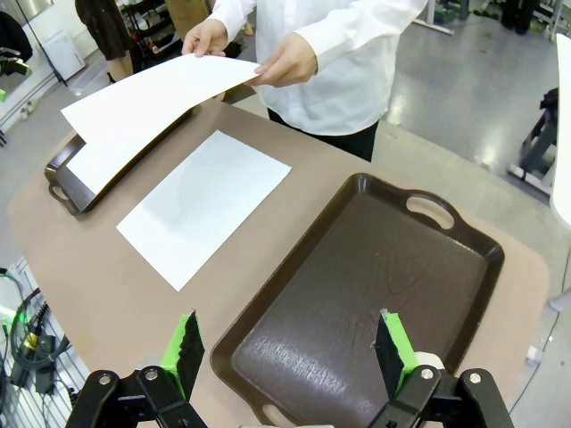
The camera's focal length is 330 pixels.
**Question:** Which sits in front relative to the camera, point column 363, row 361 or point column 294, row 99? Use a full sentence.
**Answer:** Measured from the camera, the closer of point column 363, row 361 and point column 294, row 99 is point column 363, row 361.

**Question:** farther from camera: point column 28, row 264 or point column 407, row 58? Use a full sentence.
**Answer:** Of point column 28, row 264 and point column 407, row 58, the camera is farther from point column 407, row 58.

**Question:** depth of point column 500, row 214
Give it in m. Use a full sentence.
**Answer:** The z-distance from the camera to point column 500, row 214 is 1.291 m.

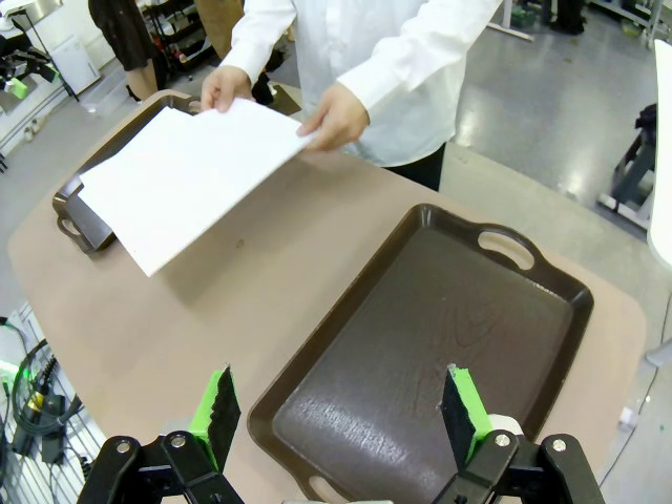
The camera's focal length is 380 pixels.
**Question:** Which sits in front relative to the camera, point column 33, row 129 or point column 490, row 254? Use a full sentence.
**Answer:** Measured from the camera, the closer of point column 33, row 129 and point column 490, row 254 is point column 490, row 254.

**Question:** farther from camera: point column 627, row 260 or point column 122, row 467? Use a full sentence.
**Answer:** Of point column 627, row 260 and point column 122, row 467, the camera is farther from point column 627, row 260.

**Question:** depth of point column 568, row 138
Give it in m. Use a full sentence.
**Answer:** The z-distance from the camera to point column 568, row 138 is 1.603 m.

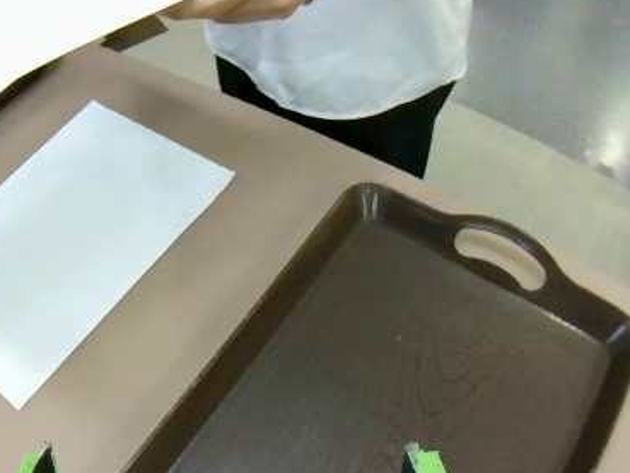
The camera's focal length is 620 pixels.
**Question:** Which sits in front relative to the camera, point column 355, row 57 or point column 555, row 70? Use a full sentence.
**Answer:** Measured from the camera, the closer of point column 355, row 57 and point column 555, row 70 is point column 355, row 57.

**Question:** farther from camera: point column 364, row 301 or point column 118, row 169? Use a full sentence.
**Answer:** Of point column 364, row 301 and point column 118, row 169, the camera is farther from point column 118, row 169.

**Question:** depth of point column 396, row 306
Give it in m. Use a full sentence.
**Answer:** The z-distance from the camera to point column 396, row 306 is 0.493 m.

